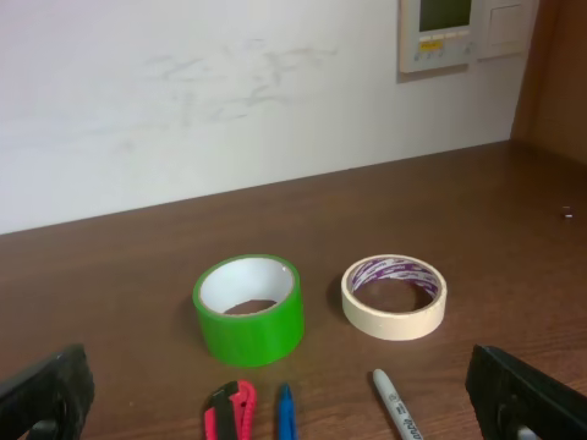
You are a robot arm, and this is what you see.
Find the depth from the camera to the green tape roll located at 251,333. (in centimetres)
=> 30.2
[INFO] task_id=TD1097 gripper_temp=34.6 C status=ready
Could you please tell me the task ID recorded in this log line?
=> TD1097
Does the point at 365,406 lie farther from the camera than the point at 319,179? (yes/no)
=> no
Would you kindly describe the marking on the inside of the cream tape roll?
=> The inner core has purple printing on a pale background.
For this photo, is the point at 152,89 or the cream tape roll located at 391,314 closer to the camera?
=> cream tape roll located at 391,314
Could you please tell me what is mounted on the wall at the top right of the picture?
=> A white control panel with a screen
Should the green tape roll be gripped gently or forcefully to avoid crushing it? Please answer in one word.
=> Gently
